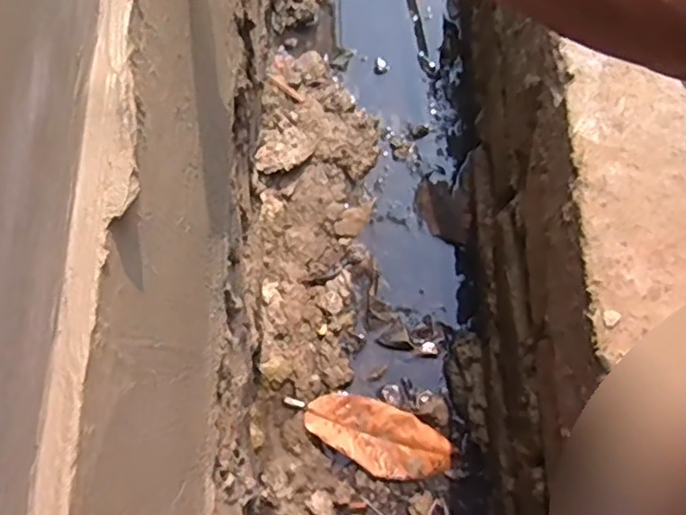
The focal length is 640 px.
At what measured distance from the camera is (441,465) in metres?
0.87

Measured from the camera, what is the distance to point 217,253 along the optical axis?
1.783 ft

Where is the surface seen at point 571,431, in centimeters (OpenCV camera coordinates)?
(21.2, 16.2, 59.3)

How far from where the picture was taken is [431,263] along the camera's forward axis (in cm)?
95.6

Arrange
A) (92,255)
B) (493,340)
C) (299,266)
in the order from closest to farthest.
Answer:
(92,255) < (493,340) < (299,266)

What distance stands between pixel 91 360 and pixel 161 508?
0.14 m

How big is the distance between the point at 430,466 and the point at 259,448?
0.24m

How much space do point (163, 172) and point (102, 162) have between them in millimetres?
73

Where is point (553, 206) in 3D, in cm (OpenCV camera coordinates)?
(21.0, -5.1, 63.8)

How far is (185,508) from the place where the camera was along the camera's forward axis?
1.480ft

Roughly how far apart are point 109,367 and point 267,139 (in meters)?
0.71

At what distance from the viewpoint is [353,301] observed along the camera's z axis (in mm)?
942

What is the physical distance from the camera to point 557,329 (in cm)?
61.9

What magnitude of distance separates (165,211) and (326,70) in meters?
0.70

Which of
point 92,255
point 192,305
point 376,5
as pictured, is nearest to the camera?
point 92,255

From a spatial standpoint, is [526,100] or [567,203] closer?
[567,203]

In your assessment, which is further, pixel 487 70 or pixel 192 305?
pixel 487 70

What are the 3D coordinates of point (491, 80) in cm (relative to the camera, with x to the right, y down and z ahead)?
(20.1, -24.0, 86.7)

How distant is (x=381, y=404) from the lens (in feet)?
2.94

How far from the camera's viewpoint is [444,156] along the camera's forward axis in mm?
1000

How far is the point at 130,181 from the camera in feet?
1.09

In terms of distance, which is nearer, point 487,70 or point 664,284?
point 664,284

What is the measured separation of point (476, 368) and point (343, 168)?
363 millimetres
